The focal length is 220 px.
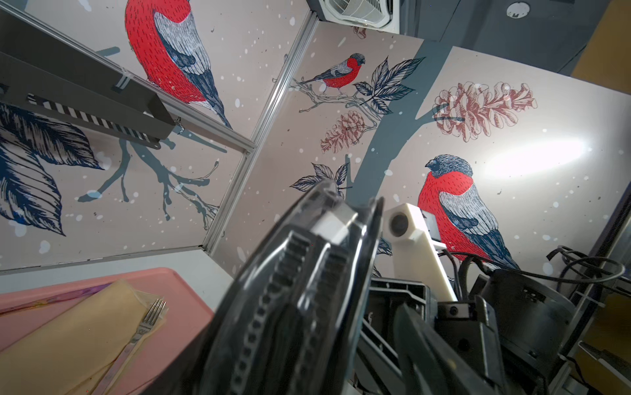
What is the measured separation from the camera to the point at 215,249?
0.912m

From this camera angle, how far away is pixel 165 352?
1.410 ft

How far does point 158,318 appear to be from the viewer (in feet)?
1.553

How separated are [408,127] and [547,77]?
1.129ft

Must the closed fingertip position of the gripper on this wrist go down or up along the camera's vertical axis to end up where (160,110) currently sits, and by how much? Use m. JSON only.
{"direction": "up", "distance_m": 0.218}

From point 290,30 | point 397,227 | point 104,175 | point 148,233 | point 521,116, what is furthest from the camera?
point 290,30

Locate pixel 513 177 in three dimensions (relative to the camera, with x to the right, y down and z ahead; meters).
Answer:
(0.522, -0.037, 0.580)

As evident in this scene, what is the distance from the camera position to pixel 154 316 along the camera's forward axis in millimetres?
470

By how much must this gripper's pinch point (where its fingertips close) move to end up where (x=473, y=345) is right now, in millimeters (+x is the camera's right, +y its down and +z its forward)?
(92, 32, 32)

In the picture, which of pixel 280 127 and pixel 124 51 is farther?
pixel 280 127

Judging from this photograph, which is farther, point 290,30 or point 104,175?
point 290,30

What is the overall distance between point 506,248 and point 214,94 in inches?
35.70

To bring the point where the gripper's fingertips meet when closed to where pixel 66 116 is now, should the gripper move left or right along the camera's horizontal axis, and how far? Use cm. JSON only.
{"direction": "left", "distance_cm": 36.2}

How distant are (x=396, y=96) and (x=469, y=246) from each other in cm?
46.2

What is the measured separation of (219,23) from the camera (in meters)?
0.604

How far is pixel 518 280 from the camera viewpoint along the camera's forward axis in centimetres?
19.3

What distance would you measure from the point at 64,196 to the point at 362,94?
818 mm

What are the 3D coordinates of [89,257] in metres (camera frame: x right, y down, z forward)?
(-0.575, 0.155, 0.567)

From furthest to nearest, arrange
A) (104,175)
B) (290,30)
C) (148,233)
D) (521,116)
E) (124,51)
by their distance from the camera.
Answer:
1. (290,30)
2. (148,233)
3. (521,116)
4. (104,175)
5. (124,51)

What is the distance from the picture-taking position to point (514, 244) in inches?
22.38

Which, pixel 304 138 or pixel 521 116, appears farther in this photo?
pixel 304 138

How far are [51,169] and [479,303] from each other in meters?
0.720

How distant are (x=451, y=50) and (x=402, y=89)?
0.162 meters

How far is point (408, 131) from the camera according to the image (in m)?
0.679

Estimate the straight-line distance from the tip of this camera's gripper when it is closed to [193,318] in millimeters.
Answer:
572

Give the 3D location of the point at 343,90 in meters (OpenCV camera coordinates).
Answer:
(0.104, -0.334, 0.771)

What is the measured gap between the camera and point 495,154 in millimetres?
596
